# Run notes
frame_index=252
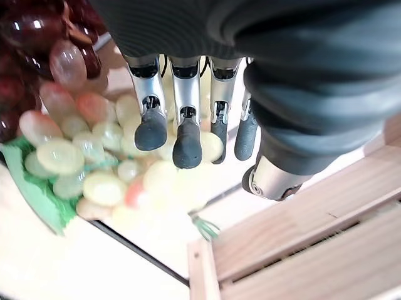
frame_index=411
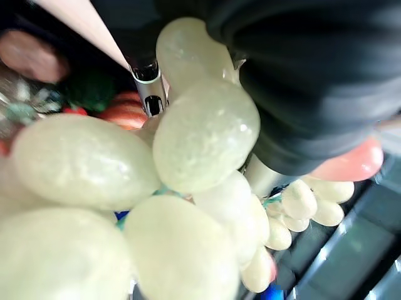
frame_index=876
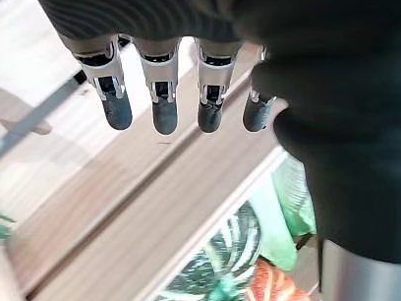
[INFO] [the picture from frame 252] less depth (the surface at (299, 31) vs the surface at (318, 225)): surface at (299, 31)
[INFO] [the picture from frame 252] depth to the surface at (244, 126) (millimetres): 118
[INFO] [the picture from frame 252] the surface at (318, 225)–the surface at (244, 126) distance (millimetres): 186
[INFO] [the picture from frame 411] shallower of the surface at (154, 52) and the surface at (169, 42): surface at (169, 42)
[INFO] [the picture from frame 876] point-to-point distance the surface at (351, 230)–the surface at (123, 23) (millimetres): 75
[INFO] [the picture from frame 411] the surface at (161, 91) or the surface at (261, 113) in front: surface at (261, 113)
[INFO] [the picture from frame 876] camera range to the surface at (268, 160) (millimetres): 226
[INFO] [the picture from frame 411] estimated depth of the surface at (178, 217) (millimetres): 64
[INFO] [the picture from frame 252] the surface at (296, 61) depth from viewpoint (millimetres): 41
